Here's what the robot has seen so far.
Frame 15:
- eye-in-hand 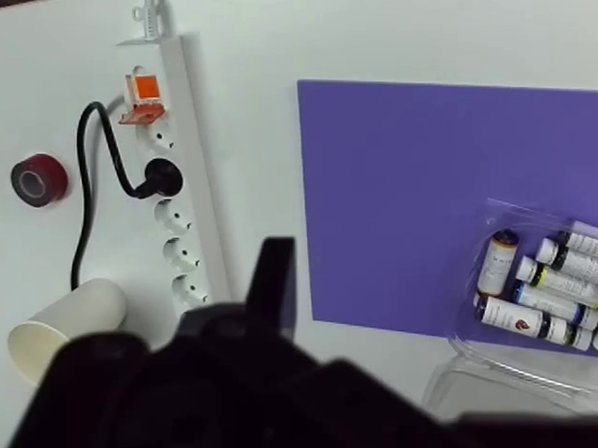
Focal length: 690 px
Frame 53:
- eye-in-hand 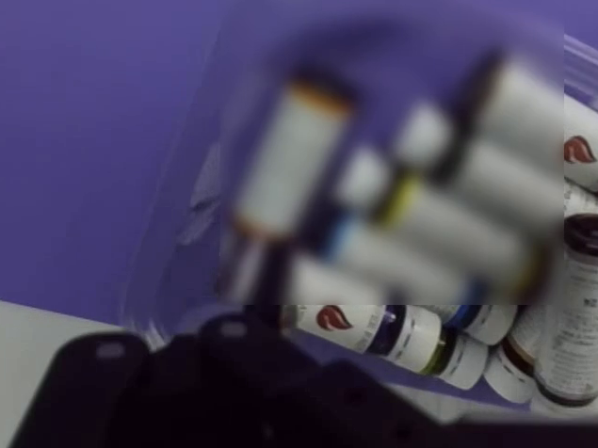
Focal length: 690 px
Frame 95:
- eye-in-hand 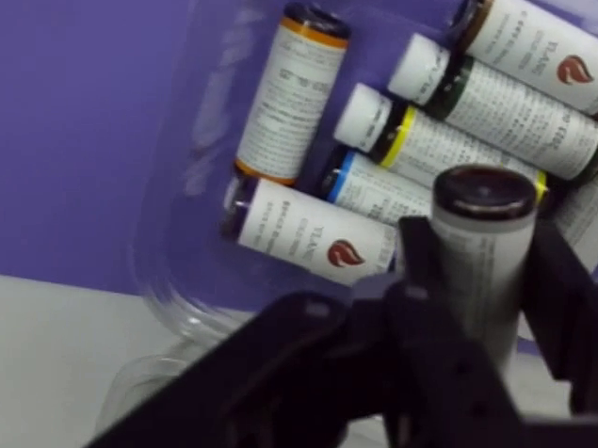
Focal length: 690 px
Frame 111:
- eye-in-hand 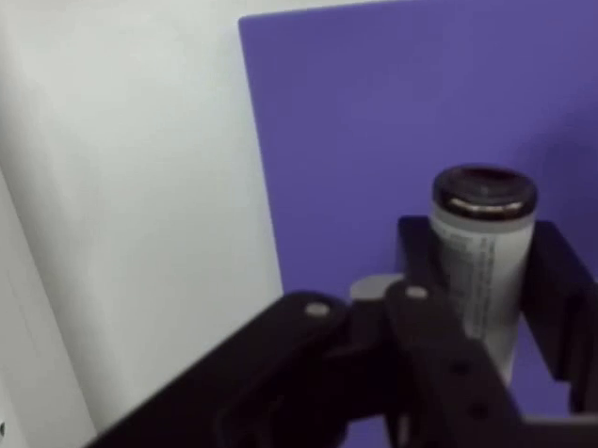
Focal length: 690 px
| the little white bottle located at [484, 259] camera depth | 15 cm |
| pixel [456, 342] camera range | 10 cm |
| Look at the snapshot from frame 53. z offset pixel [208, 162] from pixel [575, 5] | 4 cm |
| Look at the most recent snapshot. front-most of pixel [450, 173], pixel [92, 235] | pixel [450, 173] |
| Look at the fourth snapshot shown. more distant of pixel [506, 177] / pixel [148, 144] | pixel [148, 144] |
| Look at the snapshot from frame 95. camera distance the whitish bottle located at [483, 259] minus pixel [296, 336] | 4 cm |
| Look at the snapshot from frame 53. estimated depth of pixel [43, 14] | 25 cm |
